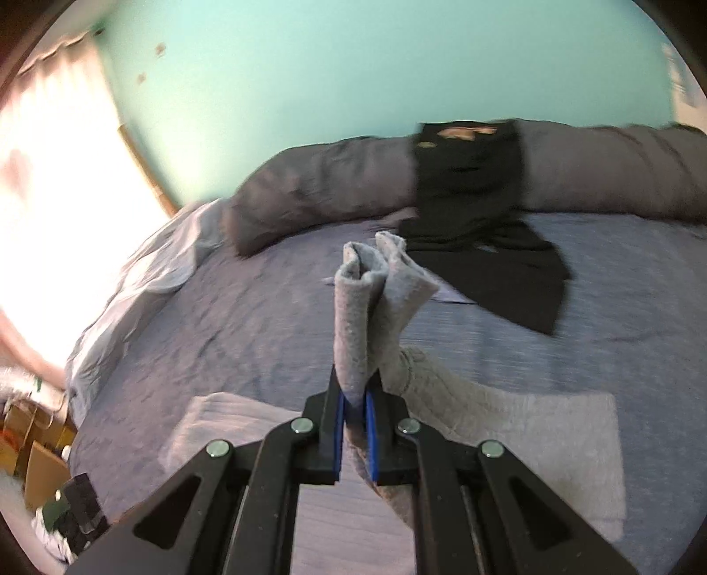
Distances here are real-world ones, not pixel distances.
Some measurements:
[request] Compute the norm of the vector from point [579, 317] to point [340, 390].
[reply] 15.9 inches.
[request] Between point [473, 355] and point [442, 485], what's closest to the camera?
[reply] Point [442, 485].
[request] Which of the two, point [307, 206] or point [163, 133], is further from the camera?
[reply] Point [163, 133].
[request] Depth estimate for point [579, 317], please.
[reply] 11.9 inches.
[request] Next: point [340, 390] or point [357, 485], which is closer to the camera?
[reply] Point [340, 390].
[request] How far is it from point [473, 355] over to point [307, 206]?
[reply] 23.0 inches.
